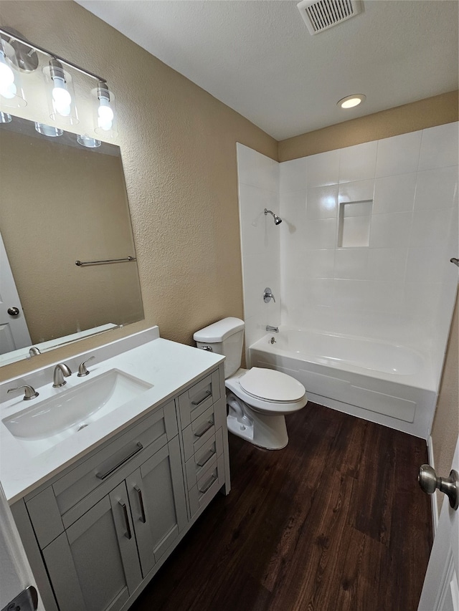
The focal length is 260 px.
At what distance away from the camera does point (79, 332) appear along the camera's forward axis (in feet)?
4.02

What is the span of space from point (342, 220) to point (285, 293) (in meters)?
0.91

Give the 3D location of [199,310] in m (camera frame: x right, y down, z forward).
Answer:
(-0.21, 0.03, 1.83)

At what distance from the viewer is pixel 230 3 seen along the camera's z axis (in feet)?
3.63

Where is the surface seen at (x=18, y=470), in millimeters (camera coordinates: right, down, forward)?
(-551, 433, 688)

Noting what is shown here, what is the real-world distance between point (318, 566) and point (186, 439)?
805mm

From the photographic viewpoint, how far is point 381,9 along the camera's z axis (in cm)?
116

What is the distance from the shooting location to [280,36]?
128 cm

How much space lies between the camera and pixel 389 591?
1.06 m

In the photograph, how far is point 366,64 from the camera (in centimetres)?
150

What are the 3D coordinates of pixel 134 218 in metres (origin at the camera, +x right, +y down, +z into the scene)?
(-0.50, -0.46, 1.38)

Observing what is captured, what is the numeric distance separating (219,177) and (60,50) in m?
1.04

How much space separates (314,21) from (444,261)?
1.82 metres

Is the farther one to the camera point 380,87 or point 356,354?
point 356,354

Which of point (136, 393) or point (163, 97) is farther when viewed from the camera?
point (163, 97)

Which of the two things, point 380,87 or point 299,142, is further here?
point 299,142

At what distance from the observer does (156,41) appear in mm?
1286

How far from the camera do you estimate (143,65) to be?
1339mm

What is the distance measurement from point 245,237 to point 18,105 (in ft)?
5.11

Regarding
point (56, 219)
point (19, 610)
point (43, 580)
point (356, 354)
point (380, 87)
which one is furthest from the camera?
point (356, 354)

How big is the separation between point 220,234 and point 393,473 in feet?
6.18

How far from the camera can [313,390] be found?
2.22 metres

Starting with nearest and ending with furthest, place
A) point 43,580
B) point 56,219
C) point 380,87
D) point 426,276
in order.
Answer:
point 43,580 → point 56,219 → point 380,87 → point 426,276
